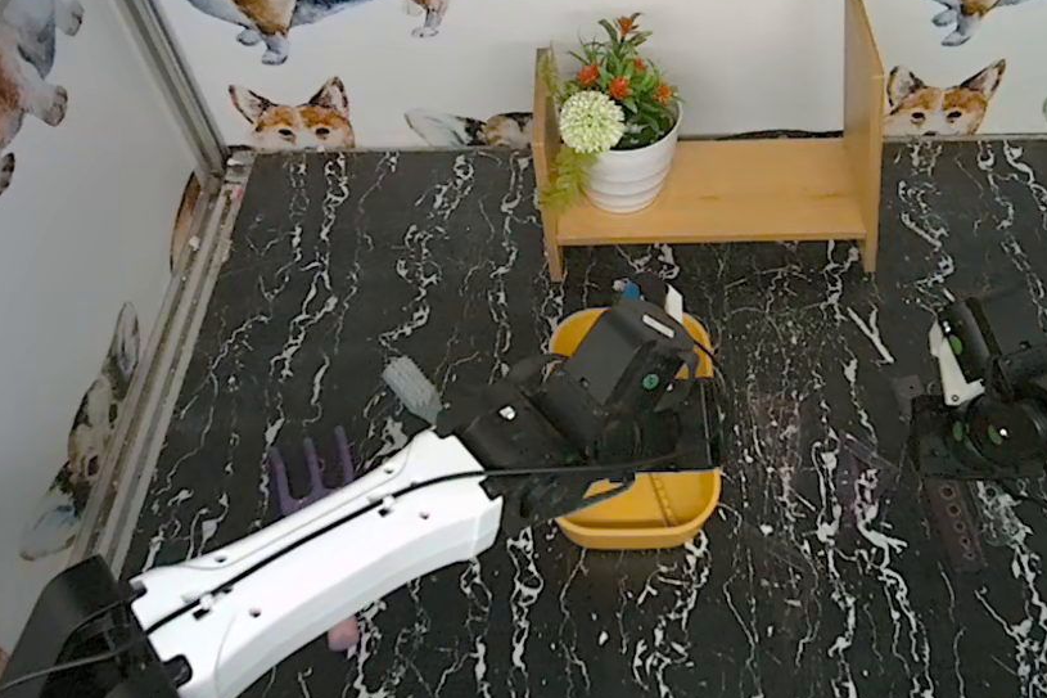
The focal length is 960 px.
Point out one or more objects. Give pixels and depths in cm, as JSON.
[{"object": "wooden shelf", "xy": [718, 192], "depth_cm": 109.1}, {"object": "potted flower plant", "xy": [617, 117], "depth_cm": 94.9}]
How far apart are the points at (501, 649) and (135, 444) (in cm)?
46.3
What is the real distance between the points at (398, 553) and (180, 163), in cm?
89.5
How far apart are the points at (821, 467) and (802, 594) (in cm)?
13.0
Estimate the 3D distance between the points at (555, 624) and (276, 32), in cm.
73.5
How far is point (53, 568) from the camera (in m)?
0.933
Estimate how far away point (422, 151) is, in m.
1.256
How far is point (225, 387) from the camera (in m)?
1.020
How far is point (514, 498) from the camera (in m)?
0.541
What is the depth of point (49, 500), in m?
0.918
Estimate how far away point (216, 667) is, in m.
0.425
